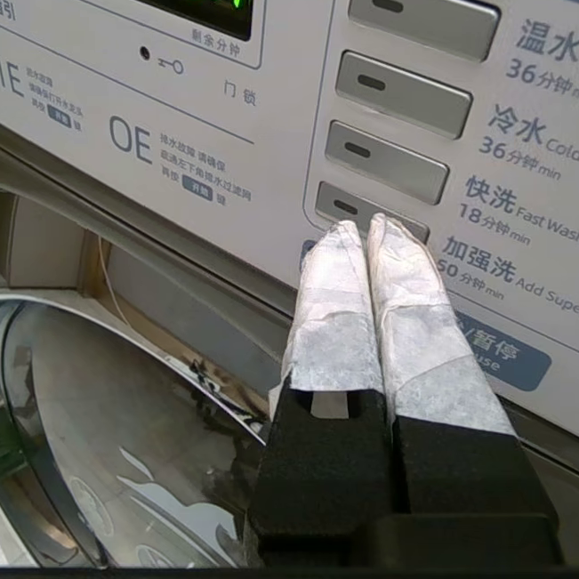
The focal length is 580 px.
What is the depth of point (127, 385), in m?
0.336
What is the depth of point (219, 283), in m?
0.186
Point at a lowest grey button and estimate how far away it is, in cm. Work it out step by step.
Location: (391, 164)
Edges: (328, 139), (443, 186)
Size in pixels = sqrt((443 - 328)**2 + (186 - 139)**2) = 124 px
True size ~ 2.8 cm
Distance = focal length * true size / size in pixels = 580 * 2.8 / 124 = 13.1 cm
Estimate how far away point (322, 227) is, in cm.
14.6
